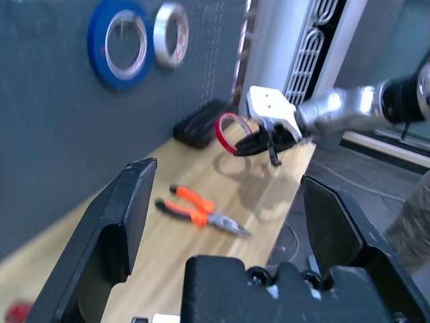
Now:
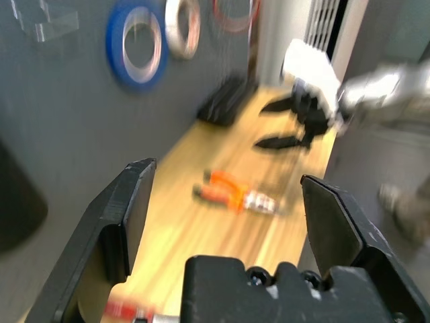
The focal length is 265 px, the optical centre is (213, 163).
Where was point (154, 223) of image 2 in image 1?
hidden
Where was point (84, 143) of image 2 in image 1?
[44, 126]
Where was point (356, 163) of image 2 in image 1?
hidden
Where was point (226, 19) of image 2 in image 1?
[214, 46]
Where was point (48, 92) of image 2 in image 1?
[13, 61]
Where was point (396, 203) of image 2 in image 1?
hidden
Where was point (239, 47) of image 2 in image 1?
[224, 76]
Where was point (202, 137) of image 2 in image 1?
[175, 154]
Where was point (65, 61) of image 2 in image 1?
[40, 35]
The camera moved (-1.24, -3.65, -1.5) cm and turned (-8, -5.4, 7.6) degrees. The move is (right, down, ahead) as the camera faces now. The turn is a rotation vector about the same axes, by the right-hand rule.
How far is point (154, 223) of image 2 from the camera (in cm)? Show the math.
Same point in image 1: hidden, so can't triangulate
Depth by eye ≈ 45.1 cm
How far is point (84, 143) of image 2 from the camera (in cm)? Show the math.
Same point in image 1: (44, 126)
Lens distortion: small
With the camera's turn undone = (44, 126) rotated by (8, 5.4, -7.6) degrees = (68, 111)
Disparity in y = 111 − 143 = -32 px
Pixels from centre = 111 − 163 = -52 px
Depth = (focal length × move down − pixels from centre × move ahead) / disparity = (265 × (-3.65) − (-52) × (-1.5)) / (-32) = (-967.25 − 78) / (-32) = -1045.25 / (-32) = 32.7 cm
